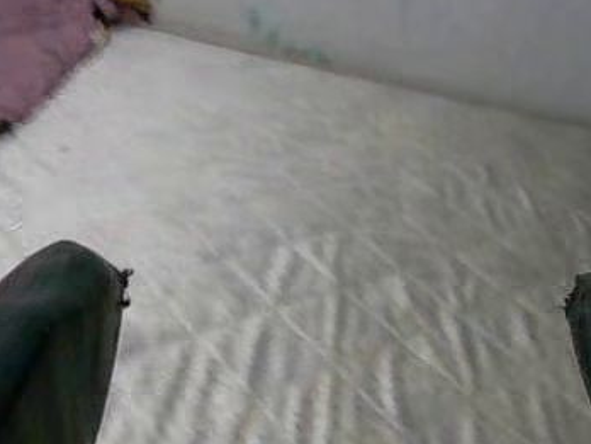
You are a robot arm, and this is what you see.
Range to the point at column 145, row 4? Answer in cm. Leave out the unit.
129.3
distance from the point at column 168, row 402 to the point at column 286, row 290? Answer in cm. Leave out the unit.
20.1
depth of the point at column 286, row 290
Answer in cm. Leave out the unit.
74.3
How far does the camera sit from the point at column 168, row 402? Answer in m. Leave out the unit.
0.588
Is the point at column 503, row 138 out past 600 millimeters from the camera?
yes
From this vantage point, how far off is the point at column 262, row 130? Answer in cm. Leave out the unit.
104.3
